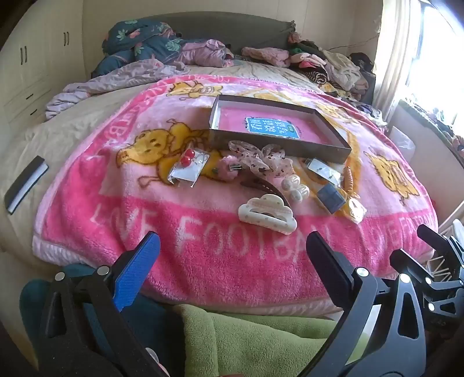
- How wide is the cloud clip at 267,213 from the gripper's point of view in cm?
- 4.2 cm
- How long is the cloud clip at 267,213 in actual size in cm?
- 6.8 cm
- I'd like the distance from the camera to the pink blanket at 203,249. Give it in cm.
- 20.2 cm
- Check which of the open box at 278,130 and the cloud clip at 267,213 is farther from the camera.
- The open box
